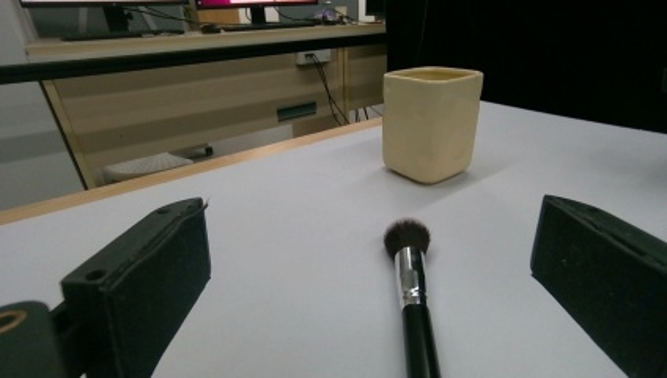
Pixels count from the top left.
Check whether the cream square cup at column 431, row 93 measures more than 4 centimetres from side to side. yes
